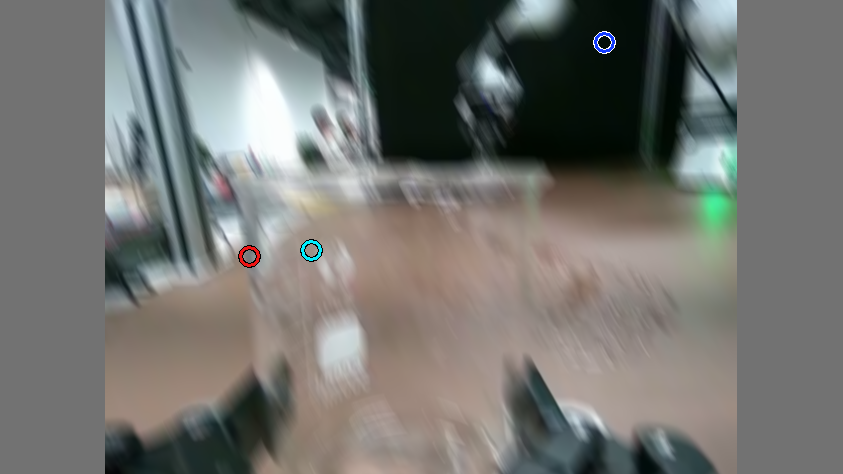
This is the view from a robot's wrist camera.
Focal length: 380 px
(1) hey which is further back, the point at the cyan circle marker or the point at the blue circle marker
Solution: the point at the blue circle marker
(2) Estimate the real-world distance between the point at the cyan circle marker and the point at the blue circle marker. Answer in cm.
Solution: ~174.7 cm
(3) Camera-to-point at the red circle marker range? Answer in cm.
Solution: ~11.9 cm
